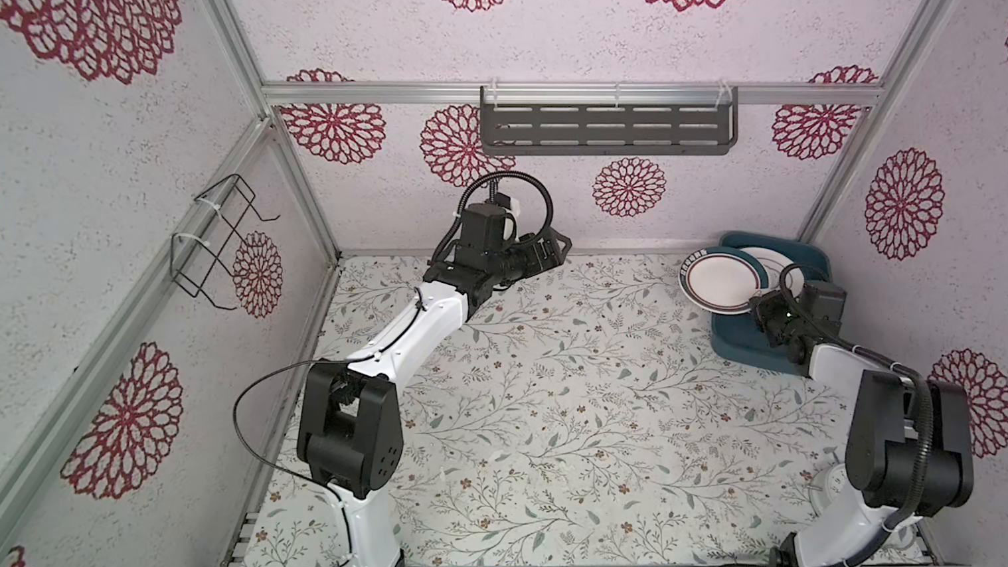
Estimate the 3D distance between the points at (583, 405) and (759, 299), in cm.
38.5
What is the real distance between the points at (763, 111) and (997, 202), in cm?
42.4
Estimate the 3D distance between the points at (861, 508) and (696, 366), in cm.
51.6
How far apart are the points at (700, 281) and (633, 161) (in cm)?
31.1
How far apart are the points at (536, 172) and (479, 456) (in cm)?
62.6
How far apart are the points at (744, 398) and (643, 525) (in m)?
0.334
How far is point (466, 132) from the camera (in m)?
1.040
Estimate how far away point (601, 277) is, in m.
1.199
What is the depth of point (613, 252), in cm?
128.9
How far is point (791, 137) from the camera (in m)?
1.058
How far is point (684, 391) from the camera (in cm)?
99.7
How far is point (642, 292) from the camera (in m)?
1.168
